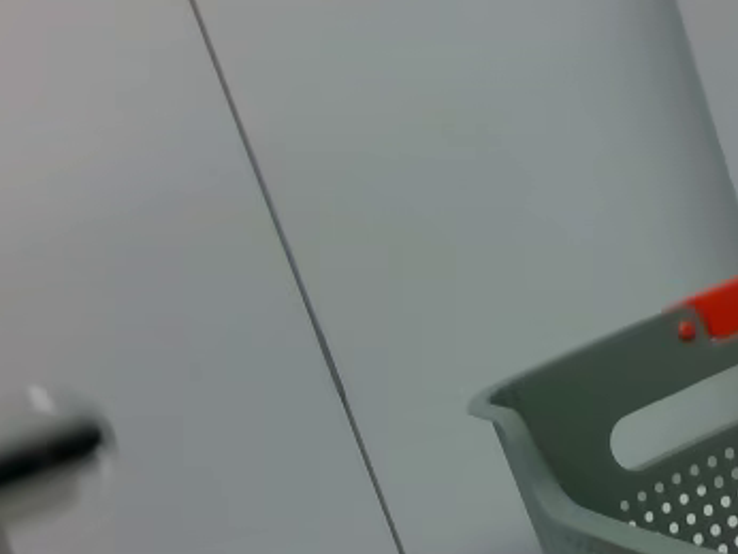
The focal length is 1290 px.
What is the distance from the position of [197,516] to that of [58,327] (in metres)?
0.159

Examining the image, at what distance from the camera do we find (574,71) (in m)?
0.955

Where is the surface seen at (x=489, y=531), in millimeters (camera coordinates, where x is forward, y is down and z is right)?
(947, 190, 89)

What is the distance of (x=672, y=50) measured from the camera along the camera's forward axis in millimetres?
970

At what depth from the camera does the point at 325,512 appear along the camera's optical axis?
0.916m

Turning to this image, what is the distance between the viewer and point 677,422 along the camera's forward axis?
0.963 m

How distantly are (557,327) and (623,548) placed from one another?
21.54 inches

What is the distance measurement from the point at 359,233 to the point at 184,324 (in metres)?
0.138

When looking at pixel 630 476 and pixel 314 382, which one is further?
pixel 314 382

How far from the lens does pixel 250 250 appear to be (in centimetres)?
90.1

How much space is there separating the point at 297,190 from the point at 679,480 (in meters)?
0.397

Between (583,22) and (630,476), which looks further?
(583,22)

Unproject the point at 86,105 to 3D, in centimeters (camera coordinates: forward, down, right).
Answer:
(87.3, -11.1, -18.3)

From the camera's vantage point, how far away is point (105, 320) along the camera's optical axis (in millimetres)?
877

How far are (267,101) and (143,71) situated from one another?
8.3 centimetres

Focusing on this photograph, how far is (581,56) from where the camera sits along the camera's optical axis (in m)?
0.955

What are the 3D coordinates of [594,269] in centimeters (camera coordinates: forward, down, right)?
(96.3, -0.6, 16.9)

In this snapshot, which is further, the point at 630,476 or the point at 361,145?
the point at 361,145

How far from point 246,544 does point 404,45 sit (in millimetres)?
368

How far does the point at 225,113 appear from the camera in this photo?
89.5cm

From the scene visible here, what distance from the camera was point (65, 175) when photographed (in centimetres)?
87.0
